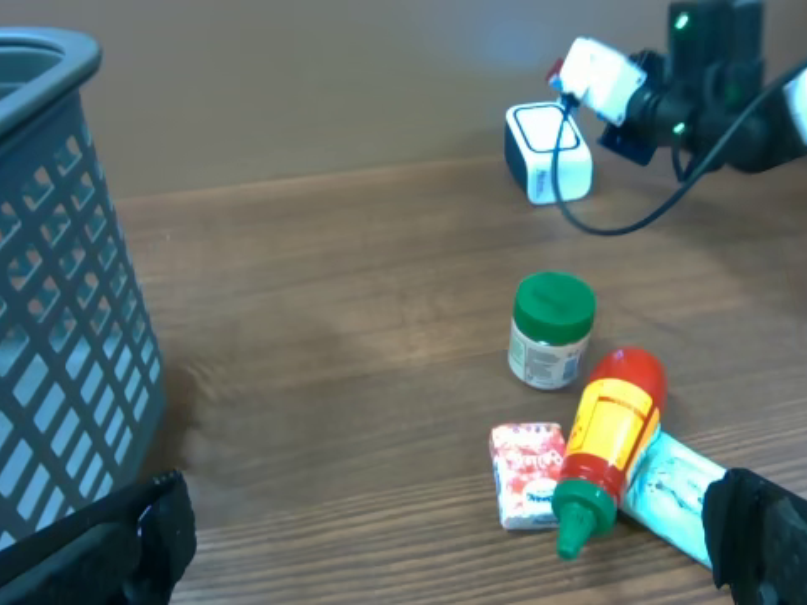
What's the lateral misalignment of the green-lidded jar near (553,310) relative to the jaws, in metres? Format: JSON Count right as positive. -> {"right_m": 0.08}
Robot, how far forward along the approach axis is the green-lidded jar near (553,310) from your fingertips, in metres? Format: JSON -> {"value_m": 0.32}
